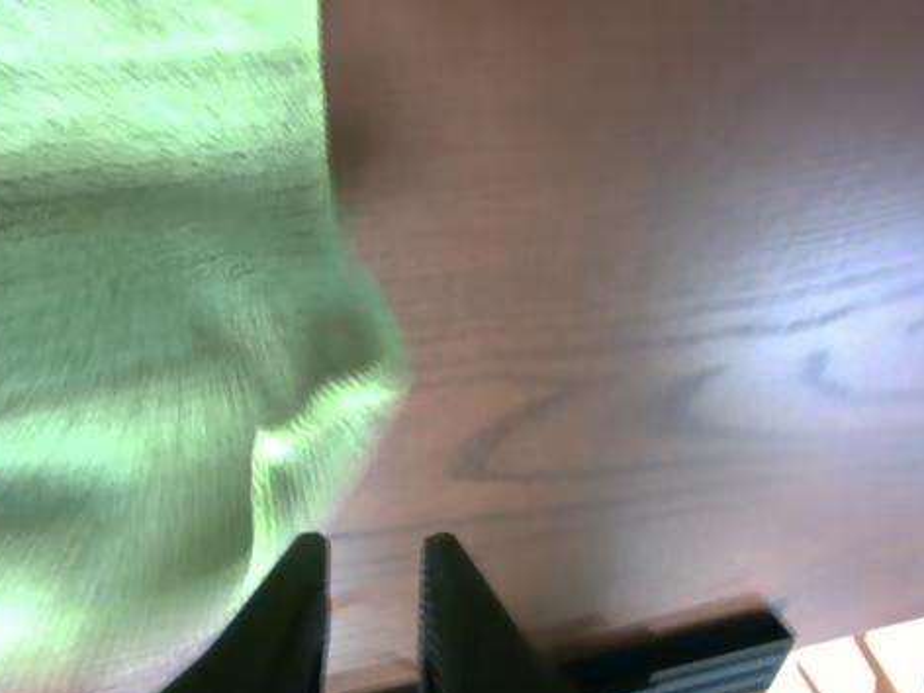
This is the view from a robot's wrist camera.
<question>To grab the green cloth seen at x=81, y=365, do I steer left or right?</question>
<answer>Left.</answer>
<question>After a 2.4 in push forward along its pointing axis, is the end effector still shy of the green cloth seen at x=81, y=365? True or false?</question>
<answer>True.</answer>
